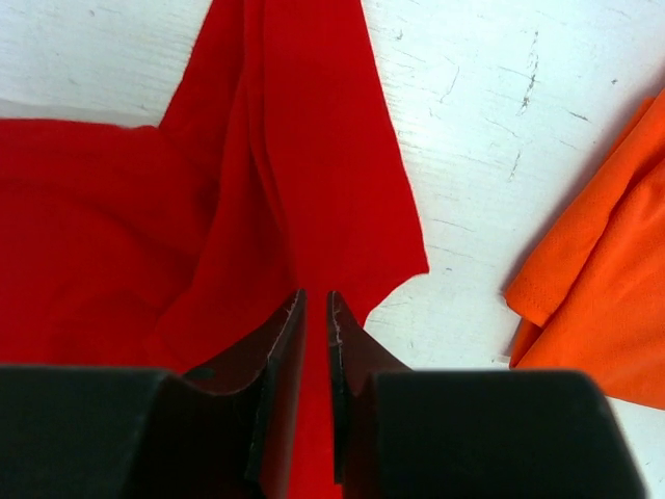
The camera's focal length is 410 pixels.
<question>How far does the camera sit from the spot at (287,143)? (Unit: cm) Reply in plain English.</question>
<answer>The camera depth at the spot at (287,143) is 17.7 cm.</answer>
<question>does the spot at (347,155) sit further than 10 cm away from the lens
Reply YES or NO.</question>
<answer>YES</answer>
<question>Can you estimate how far the spot at (347,155) is from the spot at (287,143)? (Unit: cm) Reply in plain English.</question>
<answer>The distance separating the spot at (287,143) and the spot at (347,155) is roughly 2.7 cm.</answer>
<question>Relative to the camera, is the spot at (532,366) nearer than the spot at (375,104)? Reply YES or NO.</question>
<answer>NO</answer>
